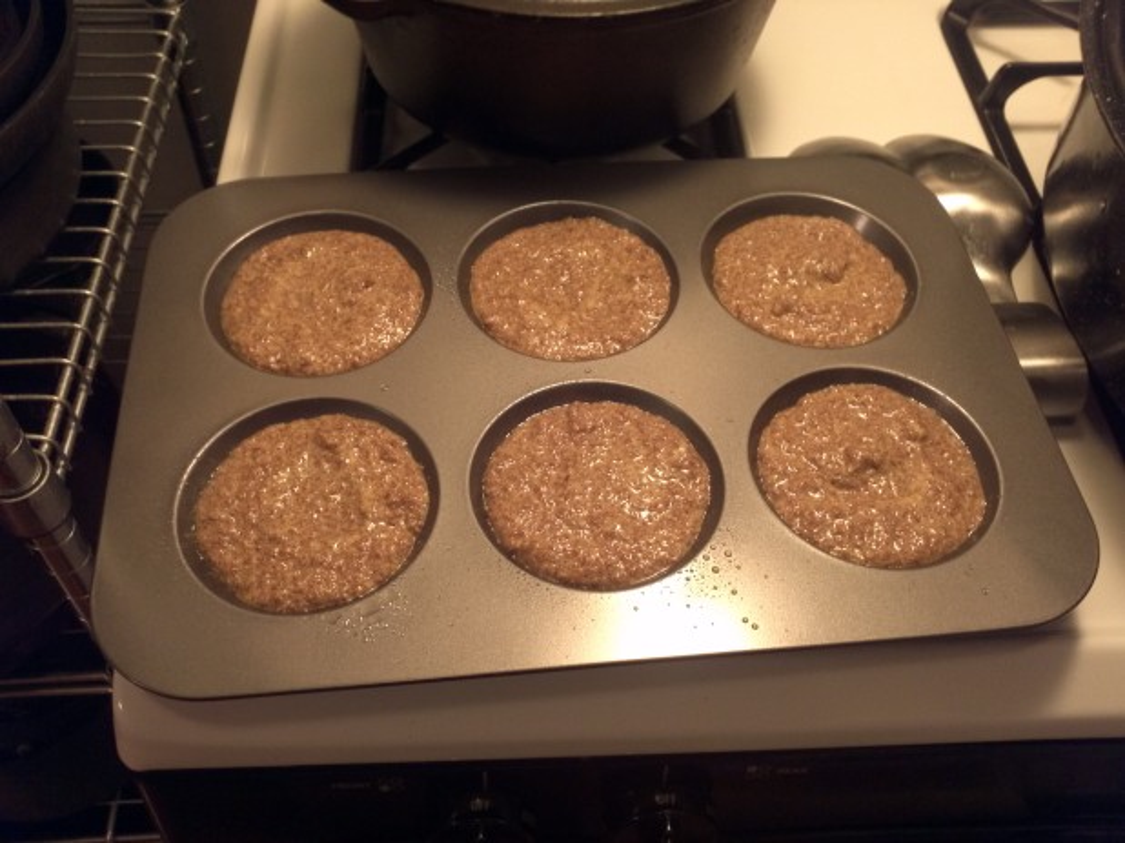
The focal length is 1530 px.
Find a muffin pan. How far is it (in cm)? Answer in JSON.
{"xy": [508, 385], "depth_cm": 58.5}
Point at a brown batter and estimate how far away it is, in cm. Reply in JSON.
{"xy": [312, 512], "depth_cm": 57.4}
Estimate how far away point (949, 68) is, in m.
0.741
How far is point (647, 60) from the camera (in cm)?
59.7
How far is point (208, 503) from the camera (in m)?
0.567
